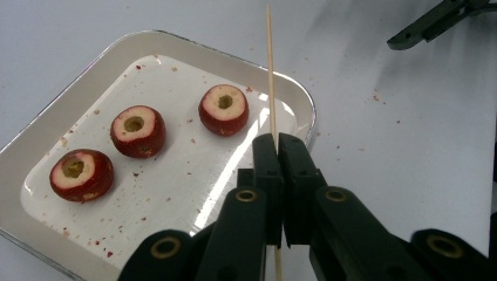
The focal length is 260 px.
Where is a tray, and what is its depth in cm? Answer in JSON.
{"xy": [156, 70], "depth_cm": 18.8}
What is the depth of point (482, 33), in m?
0.217
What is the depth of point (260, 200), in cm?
6.7
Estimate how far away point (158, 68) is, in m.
0.189
